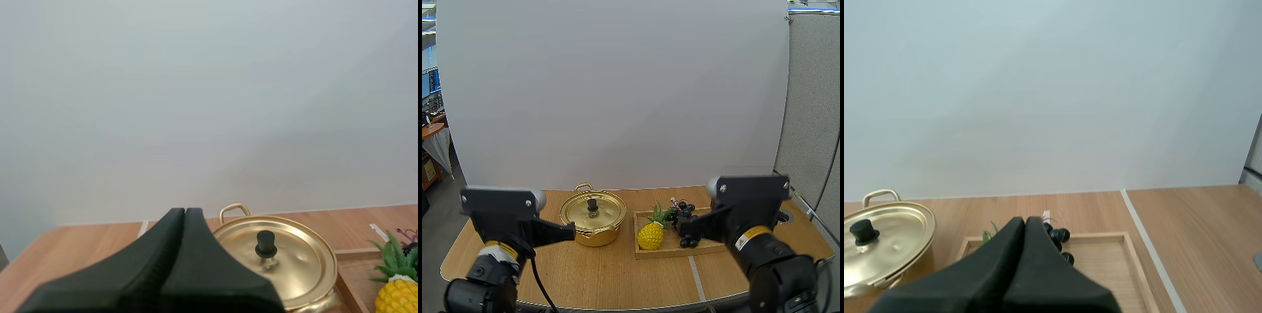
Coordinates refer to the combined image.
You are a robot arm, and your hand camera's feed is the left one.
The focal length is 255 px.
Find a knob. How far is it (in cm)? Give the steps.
Pixel: (264, 242)
Opposite edges: (265, 230), (265, 258)
Size in pixels = 258 − 230 = 28 px
Actual size ≈ 3.4 cm
Depth = focal length × actual size / size in pixels = 255 × 3.4 / 28 = 31.0 cm
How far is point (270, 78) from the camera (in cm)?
44.1
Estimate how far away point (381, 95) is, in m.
0.455
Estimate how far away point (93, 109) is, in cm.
45.6
